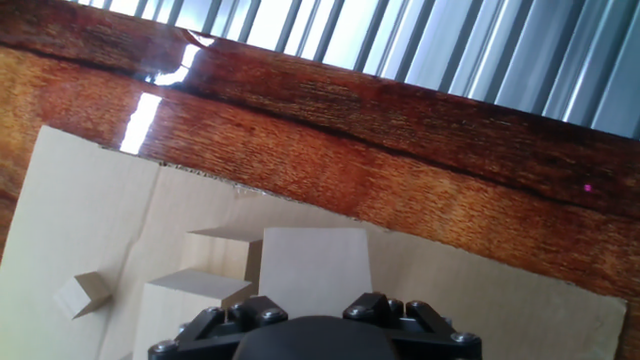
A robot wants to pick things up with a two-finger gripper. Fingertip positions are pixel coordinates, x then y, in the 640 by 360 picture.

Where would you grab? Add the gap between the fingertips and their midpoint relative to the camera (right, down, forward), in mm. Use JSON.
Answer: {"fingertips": [[77, 272], [105, 313]], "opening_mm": 51, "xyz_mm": [-230, 116, 451]}

